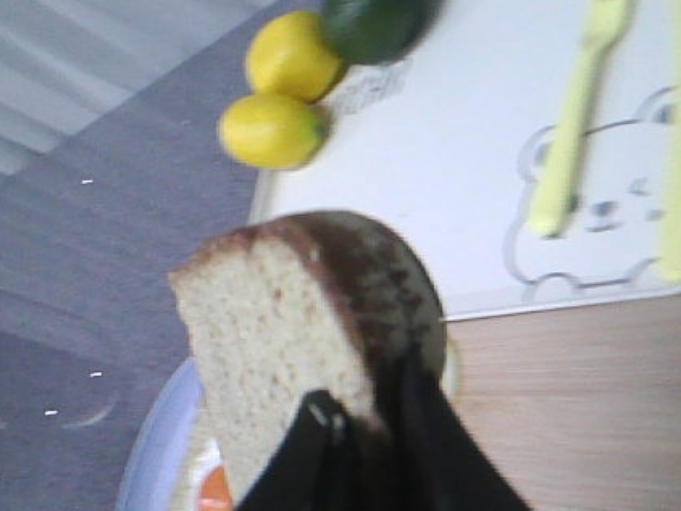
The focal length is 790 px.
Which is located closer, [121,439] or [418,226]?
[418,226]

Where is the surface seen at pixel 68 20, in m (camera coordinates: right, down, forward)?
(-0.290, -0.252, 0.853)

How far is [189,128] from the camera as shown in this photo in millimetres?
795

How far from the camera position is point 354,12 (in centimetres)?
52.1

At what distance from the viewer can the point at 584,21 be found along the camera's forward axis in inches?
17.12

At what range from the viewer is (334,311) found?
0.359 ft

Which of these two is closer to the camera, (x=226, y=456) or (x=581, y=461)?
(x=226, y=456)

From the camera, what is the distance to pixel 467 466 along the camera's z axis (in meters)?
0.089

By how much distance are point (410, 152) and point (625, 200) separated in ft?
0.562

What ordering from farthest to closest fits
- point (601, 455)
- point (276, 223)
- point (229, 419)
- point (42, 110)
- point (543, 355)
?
1. point (42, 110)
2. point (543, 355)
3. point (601, 455)
4. point (229, 419)
5. point (276, 223)

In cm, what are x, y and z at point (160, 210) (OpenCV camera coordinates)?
(-17.2, -4.3, 76.5)

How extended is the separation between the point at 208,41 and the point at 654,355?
0.652 meters

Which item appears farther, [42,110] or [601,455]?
[42,110]

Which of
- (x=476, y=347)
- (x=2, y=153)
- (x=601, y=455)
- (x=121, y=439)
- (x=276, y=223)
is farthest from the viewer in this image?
(x=2, y=153)

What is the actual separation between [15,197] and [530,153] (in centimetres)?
94.5

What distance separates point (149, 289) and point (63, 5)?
0.337 meters

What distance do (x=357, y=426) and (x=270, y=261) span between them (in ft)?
0.106

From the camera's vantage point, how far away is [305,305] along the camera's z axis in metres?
0.115

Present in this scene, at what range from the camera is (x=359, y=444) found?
9.6 centimetres

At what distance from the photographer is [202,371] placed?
153 mm

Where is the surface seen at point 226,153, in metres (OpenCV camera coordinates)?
(-0.102, -0.091, 0.710)

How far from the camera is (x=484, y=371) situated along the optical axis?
37.5 centimetres

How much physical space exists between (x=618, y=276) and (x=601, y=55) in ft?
0.429
